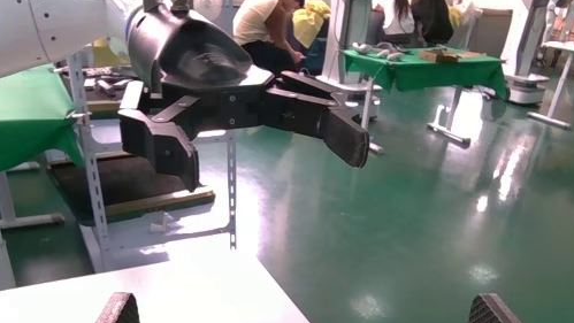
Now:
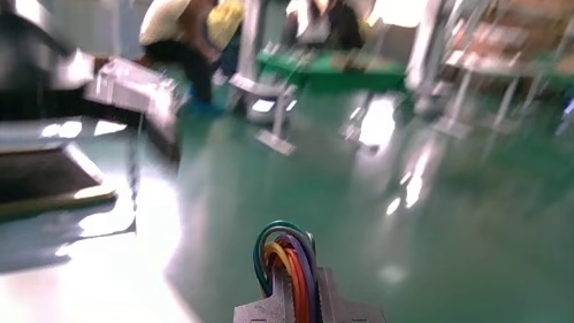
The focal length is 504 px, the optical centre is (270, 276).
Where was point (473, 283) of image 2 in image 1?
out of view
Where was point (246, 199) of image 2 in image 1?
[334, 197]
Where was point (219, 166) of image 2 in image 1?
[303, 165]
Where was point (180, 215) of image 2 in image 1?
[266, 214]
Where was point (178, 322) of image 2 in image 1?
[289, 317]
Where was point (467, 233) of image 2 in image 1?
[569, 230]
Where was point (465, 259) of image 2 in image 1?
[567, 257]
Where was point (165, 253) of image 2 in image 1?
[256, 250]
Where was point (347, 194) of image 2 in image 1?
[437, 191]
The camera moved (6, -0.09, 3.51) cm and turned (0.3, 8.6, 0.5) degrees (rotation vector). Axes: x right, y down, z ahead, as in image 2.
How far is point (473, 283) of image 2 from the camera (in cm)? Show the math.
Match in image 1: out of view, so can't triangulate
Depth ≈ 238.1 cm
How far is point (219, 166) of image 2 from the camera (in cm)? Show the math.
Match in image 1: (303, 165)
Lens distortion: small
Corrected for the turn = (303, 165) rotated by (-0.3, -8.6, -0.5) degrees = (226, 168)
Disparity in x = 226 - 219 = 7 px, too small to triangulate
Depth ≈ 326.4 cm
